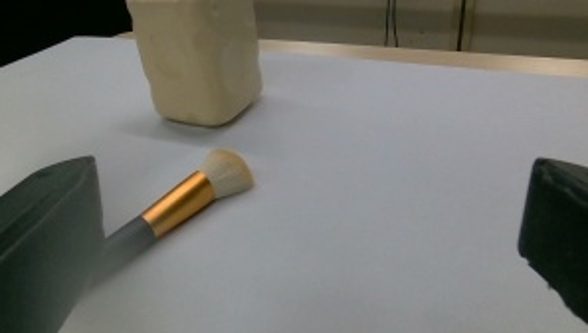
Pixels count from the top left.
<question>Does the camera see the spot at pixel (185, 181) at a greater distance than the spot at pixel (363, 2)?</question>
<answer>No.</answer>
<question>Now find how far the spot at pixel (185, 181) is from the spot at pixel (581, 72). Use meters.</question>
<answer>0.393</answer>
<question>Between the spot at pixel (70, 80) and the spot at pixel (513, 179), what's the distance in meters?</question>
<answer>0.473</answer>
<question>How far do you reckon the spot at pixel (28, 272) is from the spot at pixel (206, 32) in meters?</question>
<answer>0.273</answer>
<question>How far is the spot at pixel (581, 72) from me, looking through this camera in meters?</question>
<answer>0.425</answer>
<question>the depth at the spot at pixel (70, 80) in meters?</question>
<answer>0.494</answer>
<question>Which is farther out, the spot at pixel (513, 179) or the spot at pixel (28, 272)?</question>
<answer>spot at pixel (513, 179)</answer>
